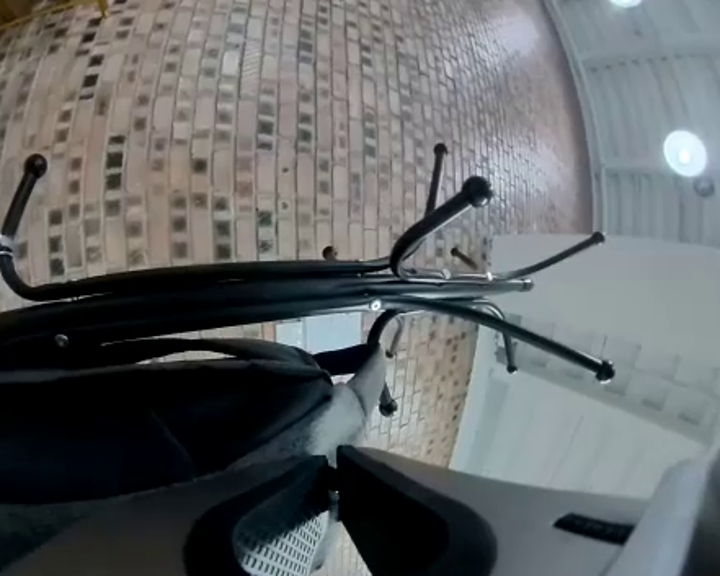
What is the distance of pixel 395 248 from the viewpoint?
21.4cm

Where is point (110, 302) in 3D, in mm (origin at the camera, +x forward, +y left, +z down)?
(122, 173, 3)

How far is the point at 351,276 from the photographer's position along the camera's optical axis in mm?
230

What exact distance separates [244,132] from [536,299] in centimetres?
138.5

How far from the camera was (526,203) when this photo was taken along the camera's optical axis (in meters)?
1.50

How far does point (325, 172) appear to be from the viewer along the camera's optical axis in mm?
785

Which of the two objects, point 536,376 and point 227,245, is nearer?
point 227,245

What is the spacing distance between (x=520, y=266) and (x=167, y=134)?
4.967ft

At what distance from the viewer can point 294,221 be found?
29.46 inches

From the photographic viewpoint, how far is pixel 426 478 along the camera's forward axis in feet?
0.22

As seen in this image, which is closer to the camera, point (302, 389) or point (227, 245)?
point (302, 389)

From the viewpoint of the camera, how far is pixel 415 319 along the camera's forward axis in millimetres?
1054

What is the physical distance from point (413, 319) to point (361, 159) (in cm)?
65.8

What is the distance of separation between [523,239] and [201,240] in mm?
1372

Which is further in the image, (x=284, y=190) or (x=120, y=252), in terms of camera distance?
(x=284, y=190)

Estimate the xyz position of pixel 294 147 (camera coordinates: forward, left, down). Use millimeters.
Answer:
(725, 193, -447)

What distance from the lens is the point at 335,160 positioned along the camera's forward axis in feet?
2.62
